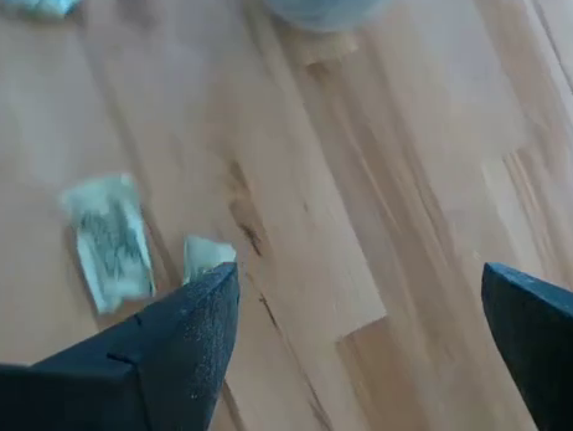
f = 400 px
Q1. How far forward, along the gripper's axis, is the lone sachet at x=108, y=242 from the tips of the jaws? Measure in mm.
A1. 74 mm

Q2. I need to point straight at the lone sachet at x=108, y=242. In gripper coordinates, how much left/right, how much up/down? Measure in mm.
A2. 114 mm left, 24 mm down

